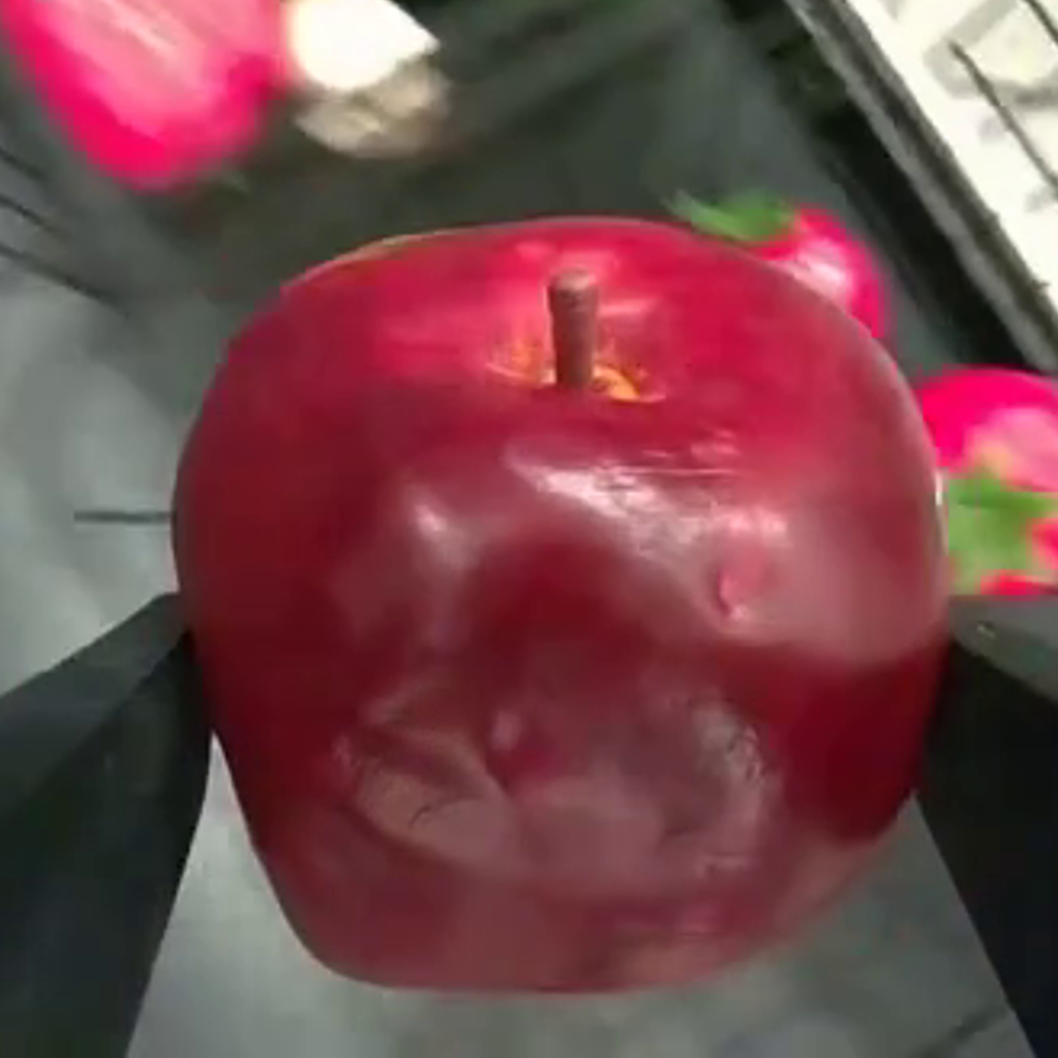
[request] To pick up the red apple at (561, 532), how wide is it across? A rough figure will do.
[reply] Probably around 64 mm.
[request] Need depth of the red apple at (561, 532) from the camera. A rough figure will do.
[reply] Roughly 76 mm.
